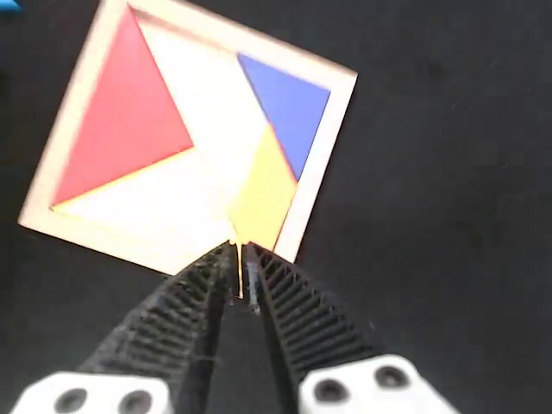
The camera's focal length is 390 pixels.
Operator: What's the length of the vector from the spot at pixel (488,205) to the tray seen at (315,165)?
Robot: 92 millimeters
Operator: Can you tell if the spot at pixel (488,205) is more than 500 millimeters away from the camera?
Robot: No
Operator: Find the distance between the spot at pixel (479,112) and the camera.
Robot: 200 millimeters
Operator: distance camera the spot at pixel (280,119)
Robot: 186 millimeters
